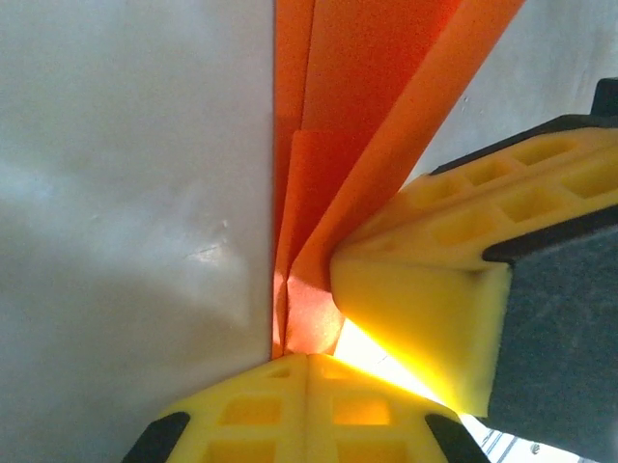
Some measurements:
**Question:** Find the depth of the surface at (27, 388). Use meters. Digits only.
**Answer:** 0.06

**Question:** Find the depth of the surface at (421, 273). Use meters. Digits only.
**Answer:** 0.07

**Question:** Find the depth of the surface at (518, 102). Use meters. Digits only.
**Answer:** 0.13

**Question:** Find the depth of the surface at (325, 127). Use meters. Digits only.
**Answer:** 0.08

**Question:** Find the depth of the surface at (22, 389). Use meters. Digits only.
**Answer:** 0.05

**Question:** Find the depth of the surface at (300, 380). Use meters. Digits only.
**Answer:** 0.08

